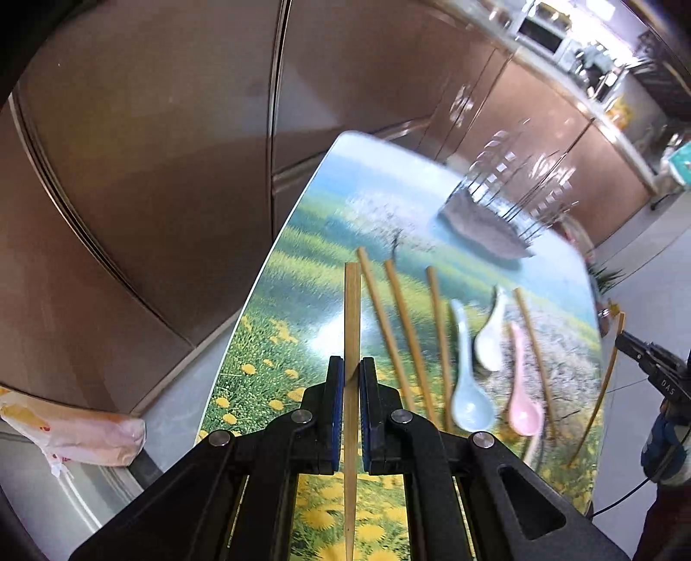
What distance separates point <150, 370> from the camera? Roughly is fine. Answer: about 18 in
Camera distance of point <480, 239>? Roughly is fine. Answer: about 14 in
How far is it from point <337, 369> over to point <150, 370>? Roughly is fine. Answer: about 23 in
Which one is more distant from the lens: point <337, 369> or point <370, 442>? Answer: point <337, 369>
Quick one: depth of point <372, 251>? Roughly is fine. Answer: about 13 in
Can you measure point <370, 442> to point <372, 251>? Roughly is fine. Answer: about 11 in
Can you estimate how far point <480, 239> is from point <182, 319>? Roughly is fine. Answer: about 22 in
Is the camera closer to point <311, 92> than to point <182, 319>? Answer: yes
